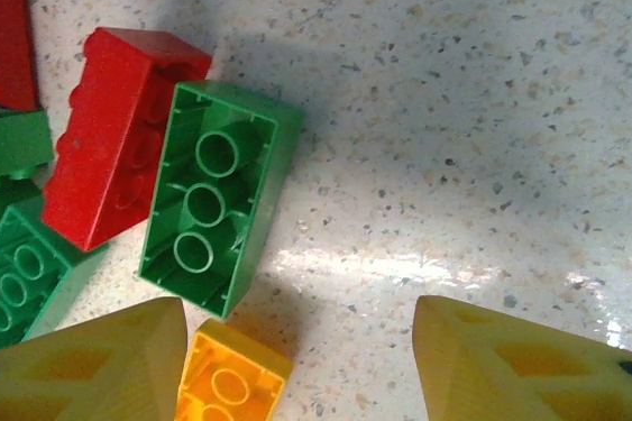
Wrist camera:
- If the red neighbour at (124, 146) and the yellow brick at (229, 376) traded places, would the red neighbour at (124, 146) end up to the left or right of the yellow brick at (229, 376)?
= right
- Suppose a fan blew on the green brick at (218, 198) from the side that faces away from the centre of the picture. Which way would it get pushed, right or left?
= right
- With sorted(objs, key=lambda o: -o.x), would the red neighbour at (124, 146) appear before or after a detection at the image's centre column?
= after
